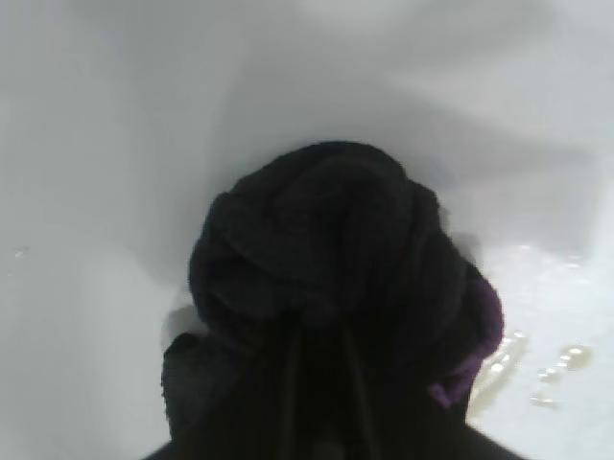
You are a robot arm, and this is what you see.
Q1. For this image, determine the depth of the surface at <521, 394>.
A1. Roughly 14 cm.

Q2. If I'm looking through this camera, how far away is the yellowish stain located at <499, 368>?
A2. Roughly 13 cm.

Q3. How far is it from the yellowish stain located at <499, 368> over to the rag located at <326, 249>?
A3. Roughly 6 cm.

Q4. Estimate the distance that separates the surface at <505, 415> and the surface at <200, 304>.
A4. Roughly 9 cm.

